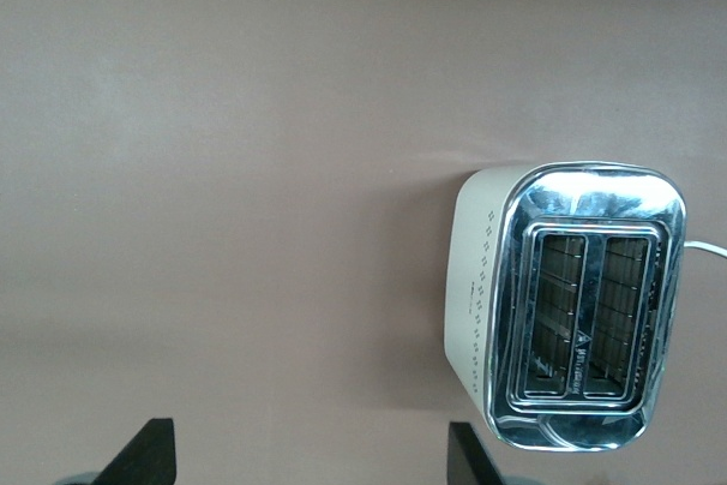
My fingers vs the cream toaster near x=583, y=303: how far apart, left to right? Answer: 20.6 centimeters to the right
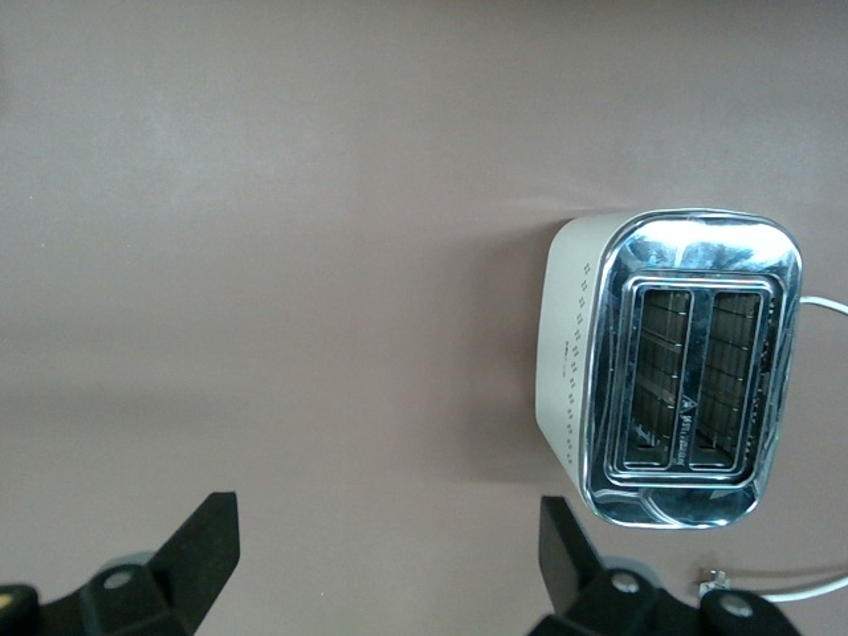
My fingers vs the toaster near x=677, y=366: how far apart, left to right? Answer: 19.9 centimeters to the right
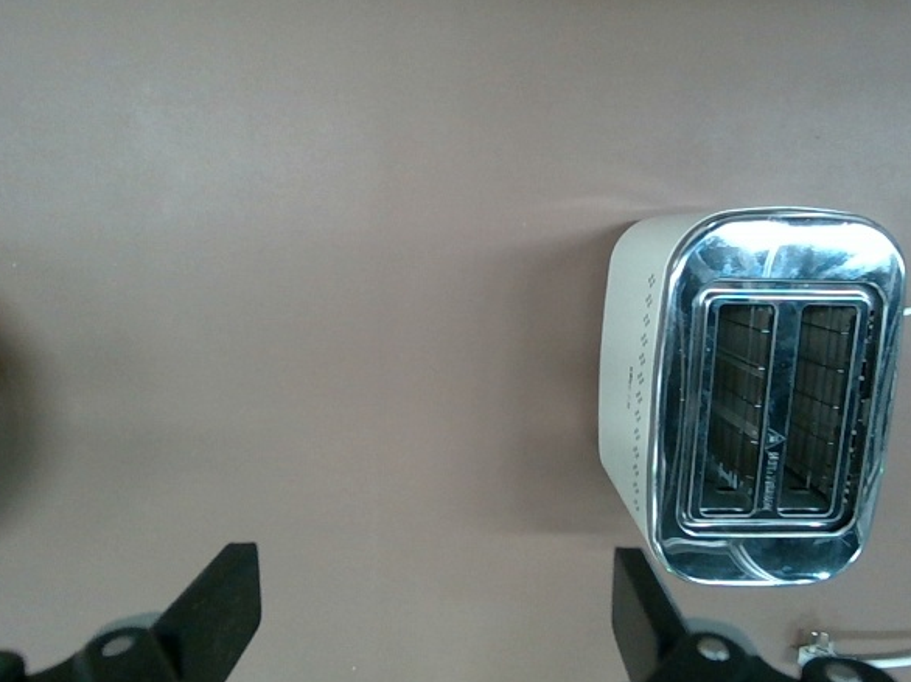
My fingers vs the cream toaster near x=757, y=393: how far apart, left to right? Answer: 18.8 centimeters to the right
